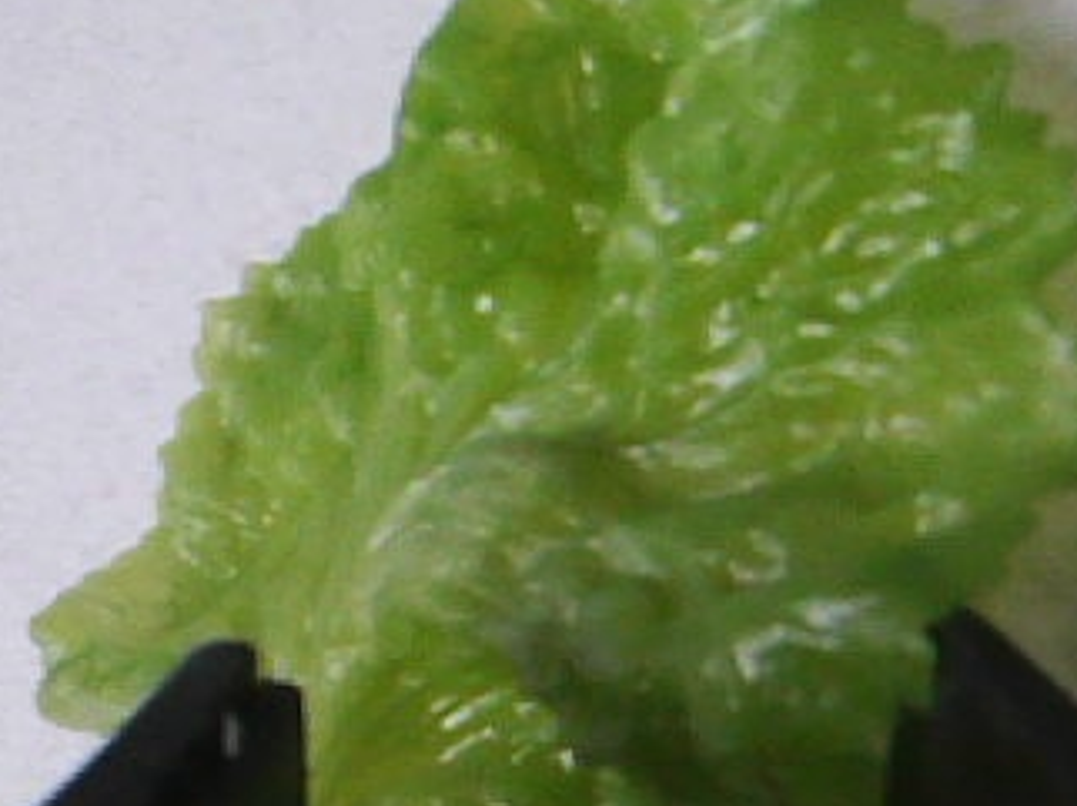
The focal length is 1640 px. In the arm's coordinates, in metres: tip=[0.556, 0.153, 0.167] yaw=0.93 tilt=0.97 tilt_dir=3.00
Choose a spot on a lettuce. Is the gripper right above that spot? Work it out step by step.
Lettuce: pixel (633, 439)
Going straight down, the gripper lands at: (689, 775)
Offset right in the picture ≈ -0.005 m
Offset up in the picture ≈ 0.029 m
Picture right, in the arm's axes = (cos(yaw), sin(yaw)) = (cos(0.93), sin(0.93)) = (0.598, 0.802)
Picture up, in the arm's axes = (-sin(yaw), cos(yaw)) = (-0.802, 0.598)
Move = offset right * picture right + offset up * picture up = -0.005 * (0.598, 0.802) + 0.029 * (-0.802, 0.598) = (-0.026, 0.013) m
New position = tip + move = (0.556, 0.153) + (-0.026, 0.013) = (0.530, 0.166) m
Length of the move = sqrt((-0.026)^2 + 0.013^2) = 0.029 m
Lined up (within 0.02 m)? 0.029 >= 0.02, so no
